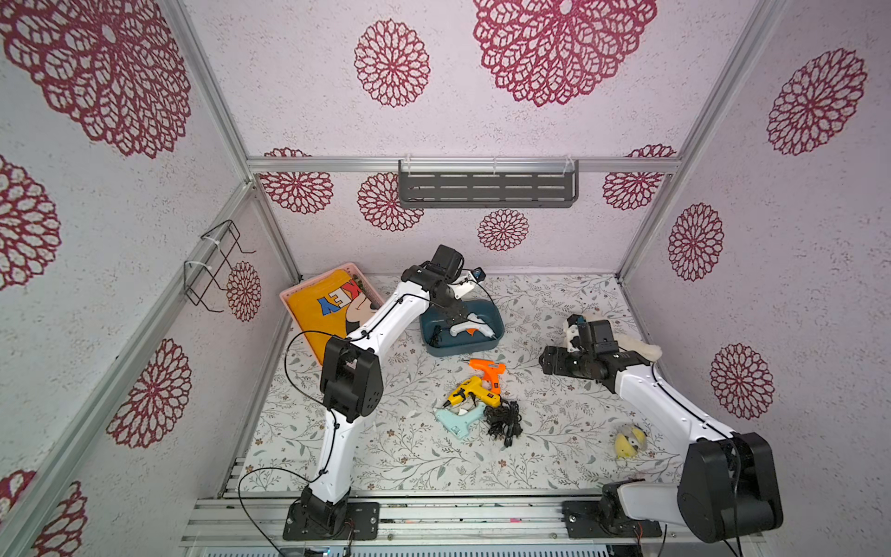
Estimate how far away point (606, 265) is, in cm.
126.9
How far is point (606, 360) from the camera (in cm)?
62.7
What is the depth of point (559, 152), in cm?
94.5
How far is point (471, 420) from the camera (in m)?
0.889
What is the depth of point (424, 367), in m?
1.012
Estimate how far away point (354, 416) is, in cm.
58.0
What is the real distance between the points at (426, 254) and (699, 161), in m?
0.822
